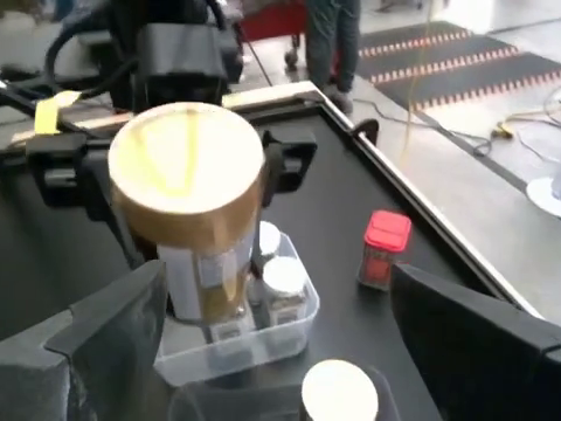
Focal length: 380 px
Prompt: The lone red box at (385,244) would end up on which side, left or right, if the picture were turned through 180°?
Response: Left

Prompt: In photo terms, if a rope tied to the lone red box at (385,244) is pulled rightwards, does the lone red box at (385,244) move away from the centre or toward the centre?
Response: Away from the centre

